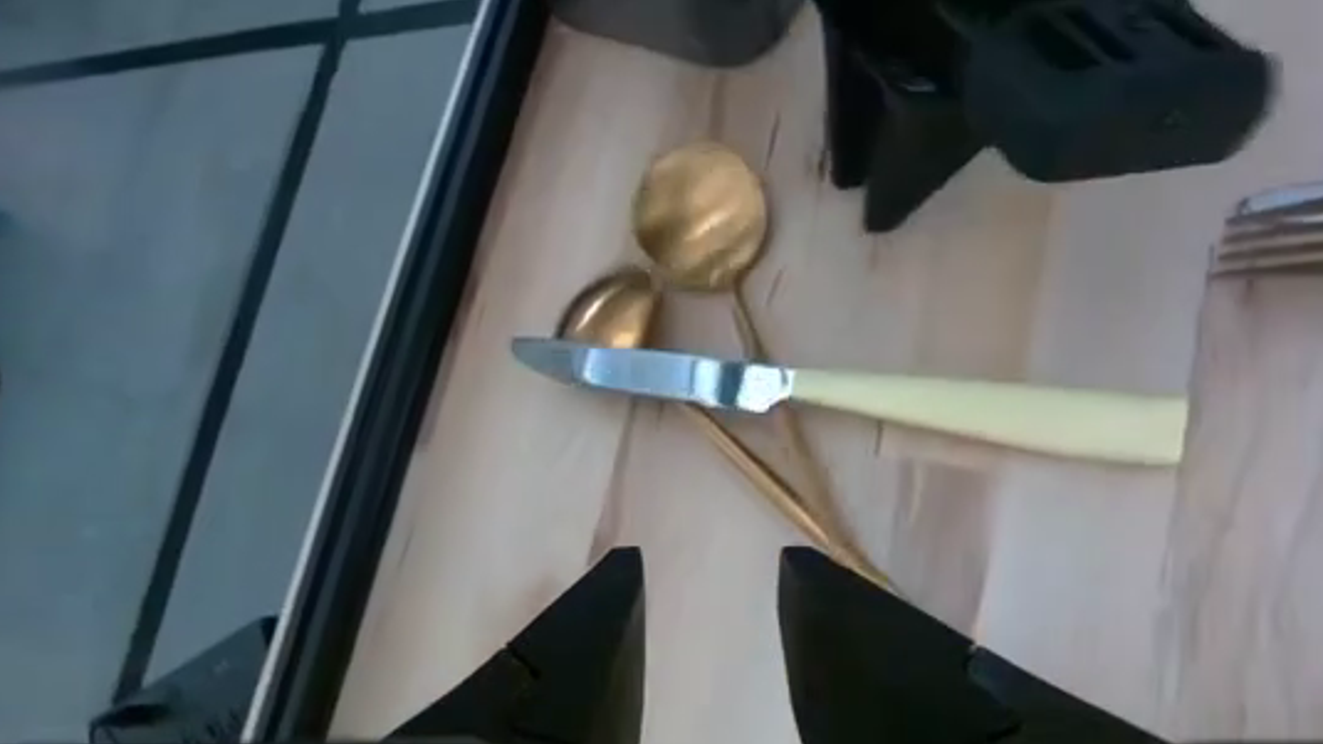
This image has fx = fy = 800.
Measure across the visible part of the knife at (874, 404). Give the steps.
Actual size: about 20.6 cm
Endpoints: (544, 374), (1182, 433)
Size in pixels = sqrt((1182 - 544)^2 + (433 - 374)^2) = 641 px
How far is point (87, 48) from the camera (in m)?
2.333
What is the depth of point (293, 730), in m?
0.313
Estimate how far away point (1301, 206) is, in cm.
22.4
